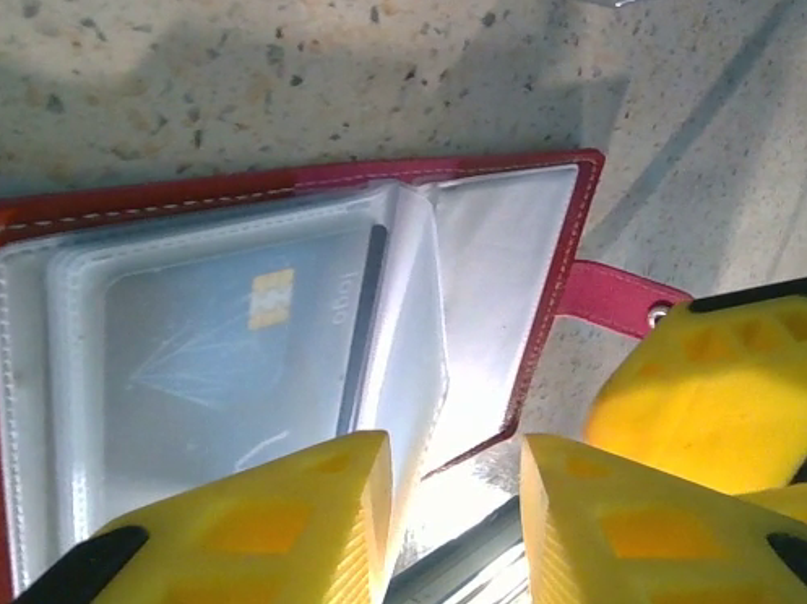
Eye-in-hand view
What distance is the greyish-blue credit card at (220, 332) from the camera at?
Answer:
10 centimetres.
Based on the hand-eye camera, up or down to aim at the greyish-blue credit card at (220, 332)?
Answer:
Up.
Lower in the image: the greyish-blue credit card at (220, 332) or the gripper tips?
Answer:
The gripper tips.
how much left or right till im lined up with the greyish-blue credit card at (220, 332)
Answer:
4 centimetres left.
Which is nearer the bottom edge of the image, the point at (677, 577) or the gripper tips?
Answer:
The point at (677, 577).
